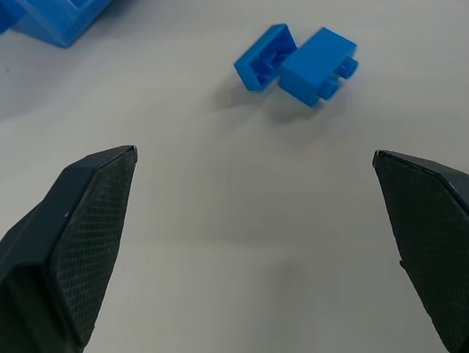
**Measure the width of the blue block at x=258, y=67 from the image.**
1.6 cm

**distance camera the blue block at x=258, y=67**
15.2 cm

